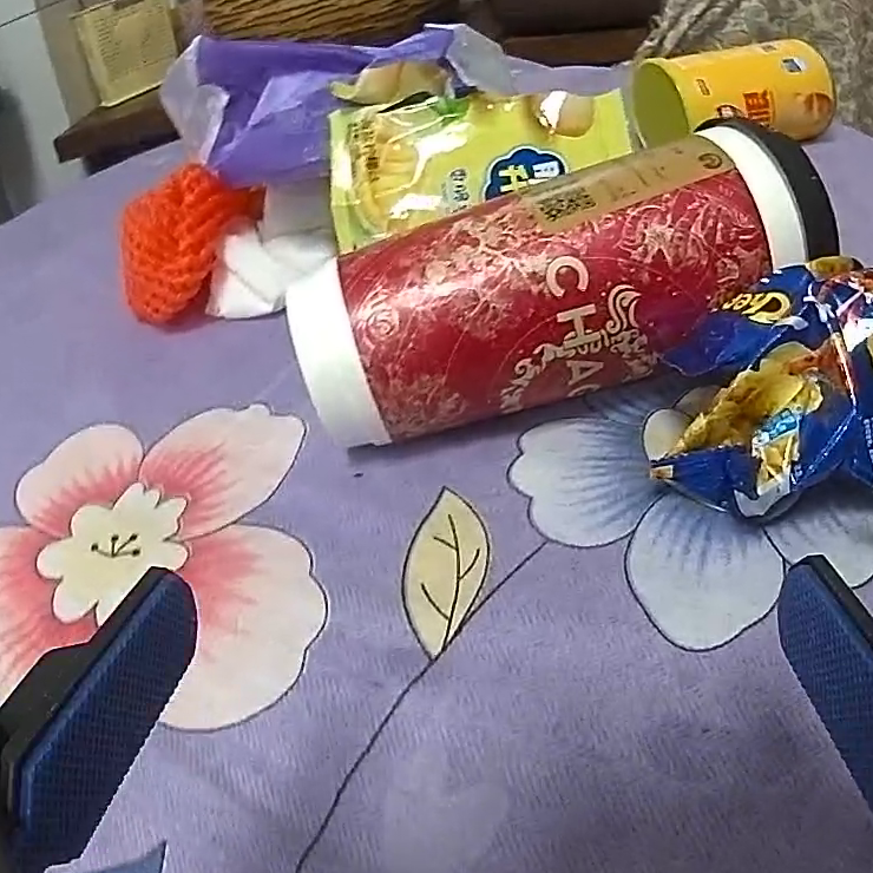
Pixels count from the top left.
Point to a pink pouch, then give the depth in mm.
This photo doesn't show any pink pouch.
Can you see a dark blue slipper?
No.
